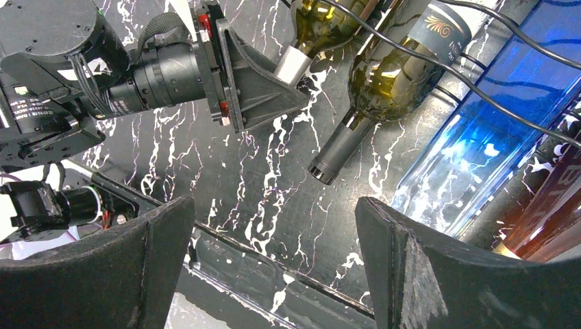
1. Sweeping your eyes across the image from right to left, which do you reach first, the brown bottle at (543,236) or the wine bottle at (325,29)?
the brown bottle
2. Counting pixel rows from the top of the image, which of the wine bottle at (325,29) or the brown bottle at (543,236) has the higher row index?
the brown bottle
3. If the brown bottle at (543,236) were moved halfway toward the wine bottle at (325,29), would it then be left of the wine bottle at (325,29) in the camera's view?
no
